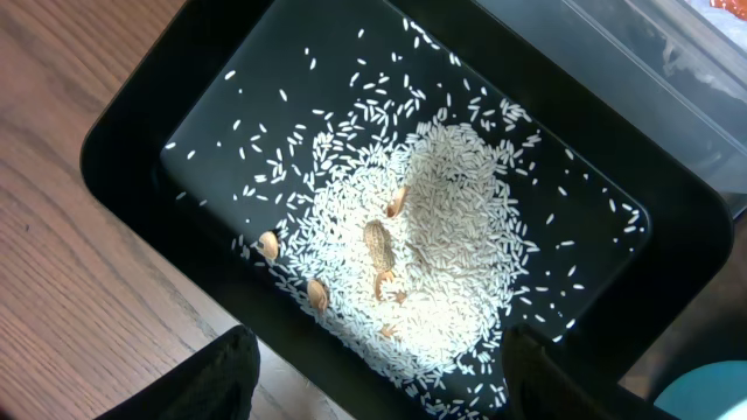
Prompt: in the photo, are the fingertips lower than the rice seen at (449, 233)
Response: yes

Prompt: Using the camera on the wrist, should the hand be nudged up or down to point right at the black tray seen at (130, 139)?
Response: up

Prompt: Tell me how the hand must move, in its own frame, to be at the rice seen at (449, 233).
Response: 4.1 centimetres to the right, 3.1 centimetres down, 11.1 centimetres forward

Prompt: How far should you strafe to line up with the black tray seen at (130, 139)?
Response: 13.2 centimetres to the left

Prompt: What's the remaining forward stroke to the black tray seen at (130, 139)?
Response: ~12.7 centimetres

